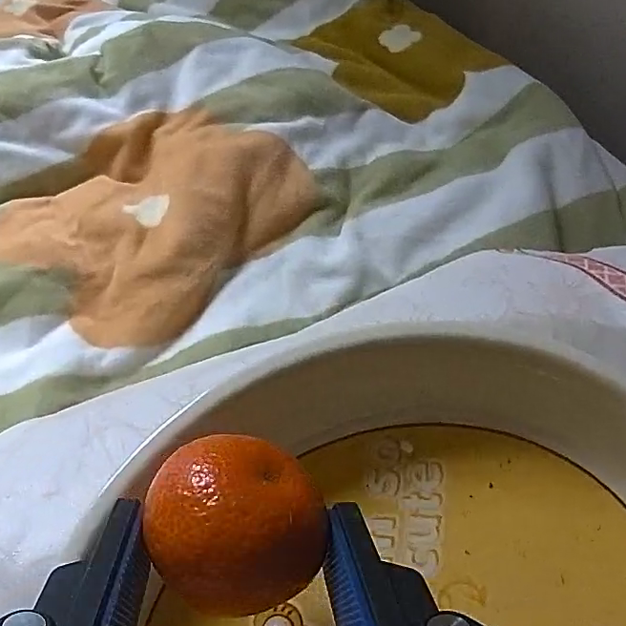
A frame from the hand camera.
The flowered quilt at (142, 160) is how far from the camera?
Approx. 52.6 centimeters.
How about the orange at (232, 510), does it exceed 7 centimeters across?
No.
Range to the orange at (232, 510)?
Approx. 10.1 centimeters.
